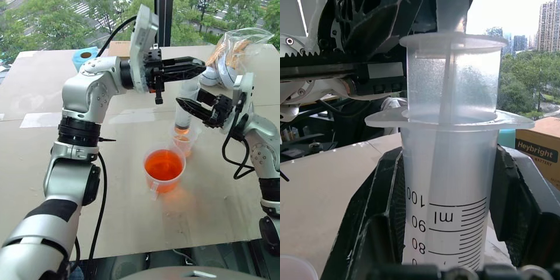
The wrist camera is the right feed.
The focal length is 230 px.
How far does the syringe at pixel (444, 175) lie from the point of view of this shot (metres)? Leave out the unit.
0.075
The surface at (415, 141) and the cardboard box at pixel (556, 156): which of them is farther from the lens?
cardboard box at pixel (556, 156)
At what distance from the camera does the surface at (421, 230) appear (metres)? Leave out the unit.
0.085
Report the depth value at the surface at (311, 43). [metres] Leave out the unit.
0.172
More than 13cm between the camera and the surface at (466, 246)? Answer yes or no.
No.
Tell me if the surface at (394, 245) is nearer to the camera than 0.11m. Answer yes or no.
Yes.
